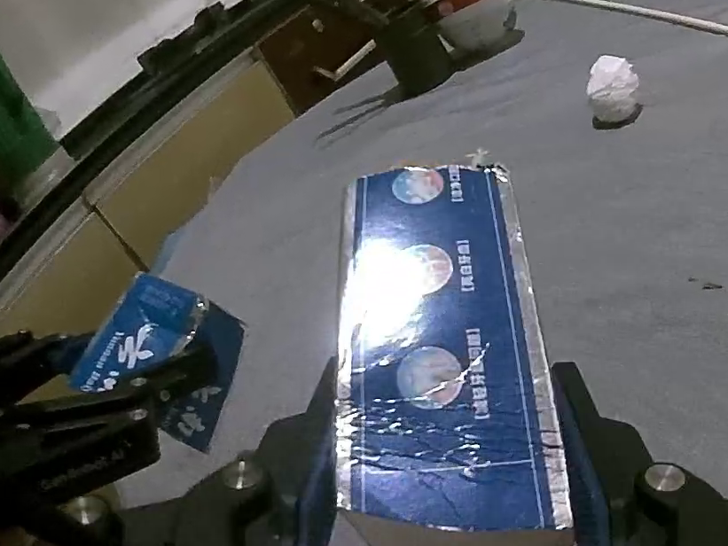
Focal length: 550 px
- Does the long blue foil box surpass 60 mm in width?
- nope
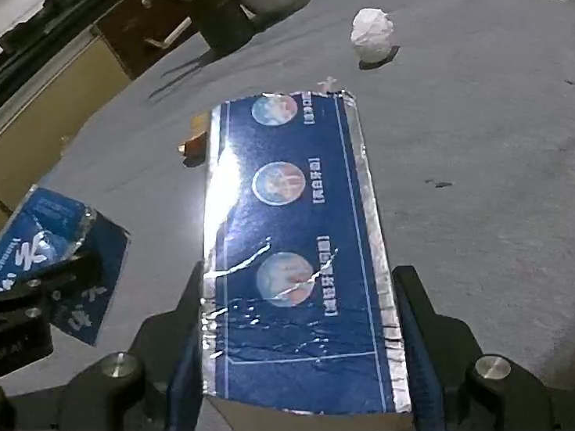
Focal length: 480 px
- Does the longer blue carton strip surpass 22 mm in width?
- yep
